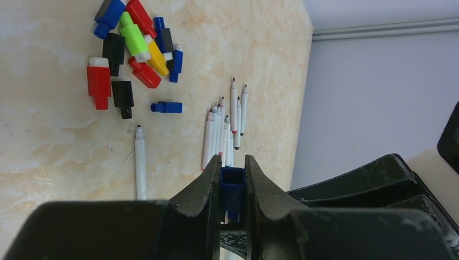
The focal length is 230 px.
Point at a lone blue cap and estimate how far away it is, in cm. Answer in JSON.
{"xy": [166, 106], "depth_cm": 24.1}
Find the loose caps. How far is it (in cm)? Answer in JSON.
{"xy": [130, 49], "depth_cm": 20.0}
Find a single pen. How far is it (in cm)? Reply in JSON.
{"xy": [140, 162], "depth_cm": 22.8}
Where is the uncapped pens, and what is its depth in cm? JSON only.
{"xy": [224, 130], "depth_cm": 35.5}
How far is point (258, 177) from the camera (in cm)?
10.3
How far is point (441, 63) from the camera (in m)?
0.630
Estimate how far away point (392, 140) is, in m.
0.665
